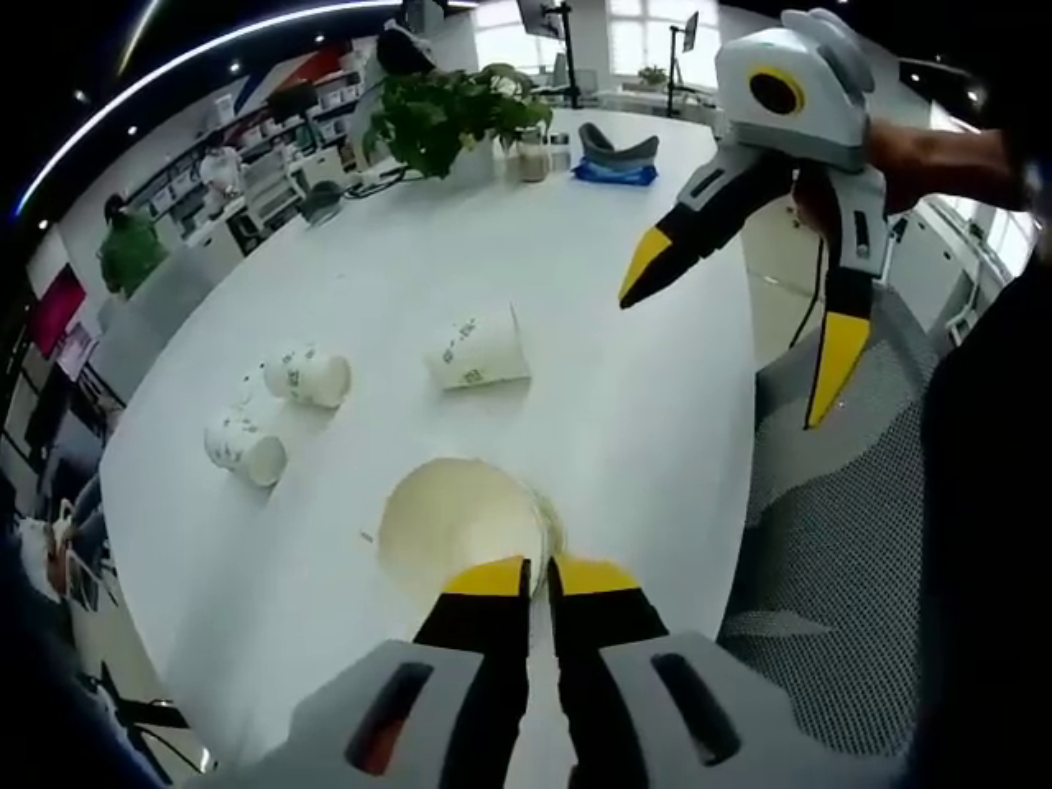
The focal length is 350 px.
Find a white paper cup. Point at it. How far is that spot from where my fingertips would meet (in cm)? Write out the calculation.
Where the fingertips would meet: at (527, 528), depth ~ 12.4 cm
White paper cup: at (477, 352), depth ~ 28.8 cm
Ahead = object depth - fingertip depth = 28.8 - 12.4 = 16.4 cm
Right of the fingertips ~ -4.5 cm
Down from the fingertips ~ -8.6 cm
Straight-line distance = sqrt(ahead**2 + right**2 + down**2) = sqrt(16.4**2 + (-4.5)**2 + (-8.6)**2) = 19.1 cm
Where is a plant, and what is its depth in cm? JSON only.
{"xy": [436, 114], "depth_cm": 46.5}
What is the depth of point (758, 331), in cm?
146.6
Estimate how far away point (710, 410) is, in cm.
29.3
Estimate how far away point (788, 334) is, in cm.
144.3
